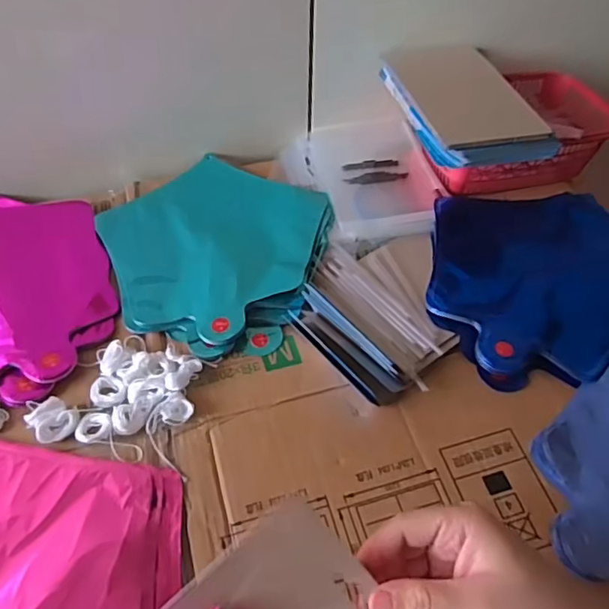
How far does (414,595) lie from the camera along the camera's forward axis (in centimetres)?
26.5

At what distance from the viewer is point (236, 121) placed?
0.69 m

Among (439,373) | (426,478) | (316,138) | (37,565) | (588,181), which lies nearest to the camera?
(37,565)

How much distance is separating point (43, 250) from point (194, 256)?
0.17 m

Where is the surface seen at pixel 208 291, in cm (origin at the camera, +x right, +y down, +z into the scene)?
(-9.2, -1.2, 53.7)

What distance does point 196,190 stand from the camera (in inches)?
25.42

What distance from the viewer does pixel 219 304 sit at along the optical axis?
0.52 m

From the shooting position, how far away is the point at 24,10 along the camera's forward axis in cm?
56.6

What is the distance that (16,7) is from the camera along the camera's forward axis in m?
0.56

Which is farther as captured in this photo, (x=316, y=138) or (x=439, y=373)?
(x=316, y=138)

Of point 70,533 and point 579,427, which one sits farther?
point 579,427

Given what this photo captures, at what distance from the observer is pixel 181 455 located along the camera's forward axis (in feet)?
1.47

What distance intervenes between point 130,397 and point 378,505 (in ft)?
0.72

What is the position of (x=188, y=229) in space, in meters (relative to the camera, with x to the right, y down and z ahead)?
(-0.124, -0.080, 0.602)

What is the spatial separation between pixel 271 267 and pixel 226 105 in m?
0.25

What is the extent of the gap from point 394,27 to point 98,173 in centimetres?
39.5

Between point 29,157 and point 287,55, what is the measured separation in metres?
0.32

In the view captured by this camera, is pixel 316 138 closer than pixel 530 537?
No

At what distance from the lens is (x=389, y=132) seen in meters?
0.72

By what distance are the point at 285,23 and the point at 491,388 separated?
473mm

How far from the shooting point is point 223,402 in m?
0.47

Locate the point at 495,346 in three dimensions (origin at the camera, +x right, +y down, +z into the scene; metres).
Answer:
(0.166, 0.036, 0.492)

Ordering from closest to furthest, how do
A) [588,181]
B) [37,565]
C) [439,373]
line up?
[37,565] → [439,373] → [588,181]
